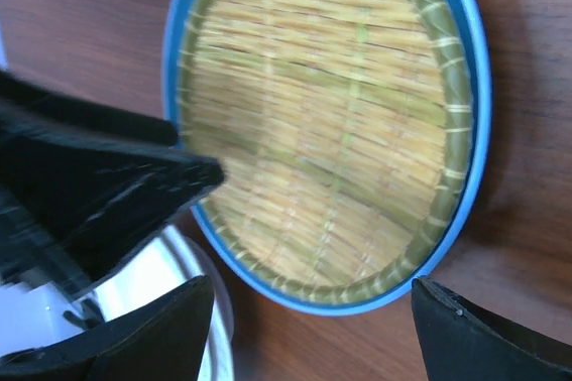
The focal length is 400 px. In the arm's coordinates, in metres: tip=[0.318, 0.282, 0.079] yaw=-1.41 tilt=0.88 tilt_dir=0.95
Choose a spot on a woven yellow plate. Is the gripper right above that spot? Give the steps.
Woven yellow plate: pixel (327, 96)
Going straight down, the gripper lands at: (383, 248)
Offset right in the picture ≈ -0.036 m
Offset up in the picture ≈ 0.069 m
Picture right, in the arm's axes = (cos(yaw), sin(yaw)) = (cos(-1.41), sin(-1.41)) = (0.160, -0.987)
Picture up, in the arm's axes = (-sin(yaw), cos(yaw)) = (0.987, 0.160)
Move = offset right · picture right + offset up · picture up = -0.036 · (0.160, -0.987) + 0.069 · (0.987, 0.160) = (0.062, 0.047) m
New position = tip + move = (0.318, 0.282) + (0.062, 0.047) = (0.380, 0.329) m
Length of the move = √(0.062² + 0.047²) = 0.078 m
Lined up (within 0.02 m)? 0.078 ≥ 0.02, so no
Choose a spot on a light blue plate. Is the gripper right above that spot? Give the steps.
Light blue plate: pixel (177, 22)
Going straight down, the gripper lands at: (383, 248)
Offset right in the picture ≈ -0.126 m
Offset up in the picture ≈ 0.110 m
Picture right, in the arm's axes = (cos(yaw), sin(yaw)) = (cos(-1.41), sin(-1.41)) = (0.160, -0.987)
Picture up, in the arm's axes = (-sin(yaw), cos(yaw)) = (0.987, 0.160)
Move = offset right · picture right + offset up · picture up = -0.126 · (0.160, -0.987) + 0.110 · (0.987, 0.160) = (0.088, 0.142) m
New position = tip + move = (0.318, 0.282) + (0.088, 0.142) = (0.406, 0.424) m
Length of the move = √(0.088² + 0.142²) = 0.167 m
Lined up (within 0.02 m)? 0.167 ≥ 0.02, so no
